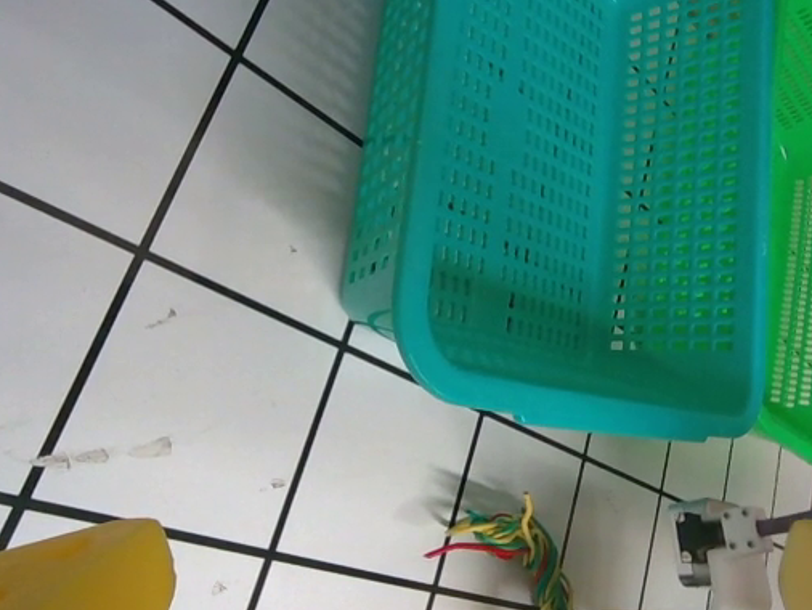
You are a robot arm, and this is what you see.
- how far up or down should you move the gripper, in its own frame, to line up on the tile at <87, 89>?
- up: 4.4 cm
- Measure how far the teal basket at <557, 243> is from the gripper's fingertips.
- around 33.8 cm
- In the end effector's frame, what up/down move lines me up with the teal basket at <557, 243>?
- down: 6.9 cm
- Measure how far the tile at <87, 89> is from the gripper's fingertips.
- around 24.2 cm
